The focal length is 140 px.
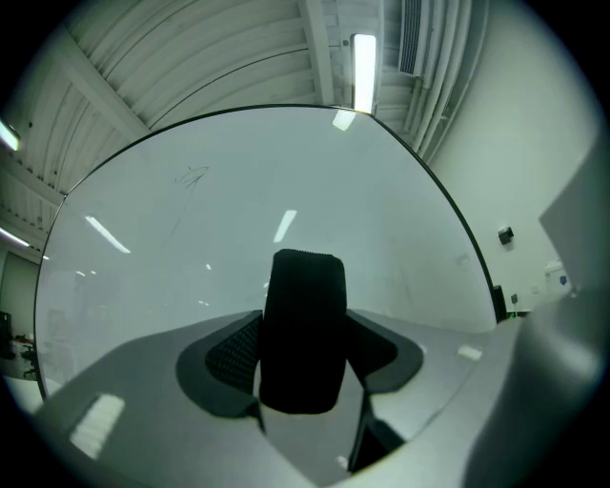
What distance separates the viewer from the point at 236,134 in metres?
0.183

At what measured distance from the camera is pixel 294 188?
0.496ft

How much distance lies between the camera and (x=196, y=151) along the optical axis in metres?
0.159

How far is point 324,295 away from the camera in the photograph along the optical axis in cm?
9.9

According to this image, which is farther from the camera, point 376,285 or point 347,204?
point 347,204

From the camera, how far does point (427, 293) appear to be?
0.124 metres

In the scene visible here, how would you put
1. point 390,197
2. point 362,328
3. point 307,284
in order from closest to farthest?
point 362,328, point 307,284, point 390,197

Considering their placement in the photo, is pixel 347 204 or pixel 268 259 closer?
pixel 268 259

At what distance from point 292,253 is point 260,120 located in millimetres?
263

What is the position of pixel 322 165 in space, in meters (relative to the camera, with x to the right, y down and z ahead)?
(0.024, -0.102, 0.176)

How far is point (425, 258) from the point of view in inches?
5.61

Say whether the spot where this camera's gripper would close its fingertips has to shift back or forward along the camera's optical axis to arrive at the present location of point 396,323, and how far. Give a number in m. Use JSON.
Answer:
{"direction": "back", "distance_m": 0.038}

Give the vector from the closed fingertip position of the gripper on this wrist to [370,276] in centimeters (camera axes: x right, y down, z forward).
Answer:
(5.2, -2.2, 1.3)

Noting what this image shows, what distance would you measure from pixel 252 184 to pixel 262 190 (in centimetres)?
1.5

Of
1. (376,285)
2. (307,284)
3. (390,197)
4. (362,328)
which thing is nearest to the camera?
(362,328)

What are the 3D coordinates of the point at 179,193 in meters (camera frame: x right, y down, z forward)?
(-0.142, -0.057, 0.128)

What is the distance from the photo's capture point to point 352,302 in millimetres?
111

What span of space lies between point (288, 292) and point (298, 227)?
0.060 metres

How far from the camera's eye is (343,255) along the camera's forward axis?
0.418ft

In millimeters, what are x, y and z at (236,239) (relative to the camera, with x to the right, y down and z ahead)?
(-59, -3, 118)

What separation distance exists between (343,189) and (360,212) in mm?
36

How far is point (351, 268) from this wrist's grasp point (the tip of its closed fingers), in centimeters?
4.7

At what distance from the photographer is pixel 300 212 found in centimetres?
13.9

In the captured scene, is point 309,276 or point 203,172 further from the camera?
point 203,172

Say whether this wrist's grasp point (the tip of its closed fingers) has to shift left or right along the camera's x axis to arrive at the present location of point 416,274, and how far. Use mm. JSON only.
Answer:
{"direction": "right", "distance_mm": 113}

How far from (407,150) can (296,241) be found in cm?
36.0

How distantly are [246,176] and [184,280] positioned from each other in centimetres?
12.3
